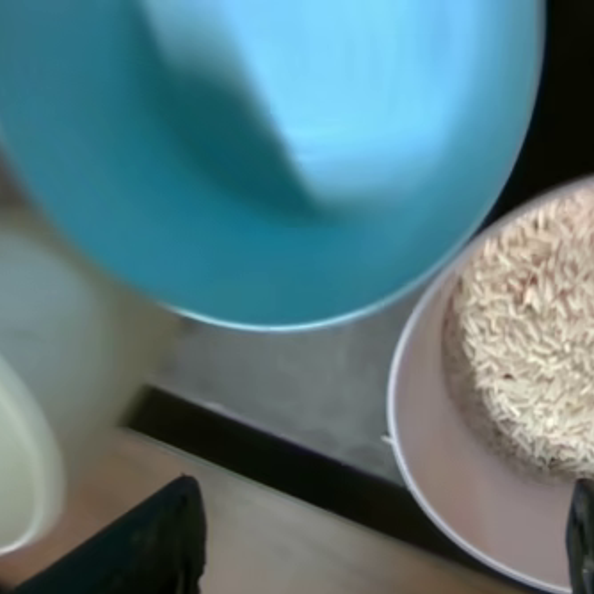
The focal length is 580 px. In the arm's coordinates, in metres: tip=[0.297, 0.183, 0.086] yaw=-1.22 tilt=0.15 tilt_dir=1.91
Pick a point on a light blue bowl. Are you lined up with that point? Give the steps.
Light blue bowl: pixel (267, 264)
Spot straight below the gripper: (422, 320)
Offset right in the image ≈ -0.039 m
Offset up in the image ≈ 0.021 m
Image right, in the arm's axes = (cos(yaw), sin(yaw)) = (cos(-1.22), sin(-1.22)) = (0.344, -0.939)
Image up, in the arm's axes = (-sin(yaw), cos(yaw)) = (0.939, 0.344)
Move = offset right × image right + offset up × image up = -0.039 × (0.344, -0.939) + 0.021 × (0.939, 0.344) = (0.006, 0.044) m
Target = tip + move = (0.297, 0.183) + (0.006, 0.044) = (0.303, 0.227) m
Distance to move = √(0.006² + 0.044²) = 0.044 m
Lined up (within 0.02 m)? 0.044 ≥ 0.02, so no
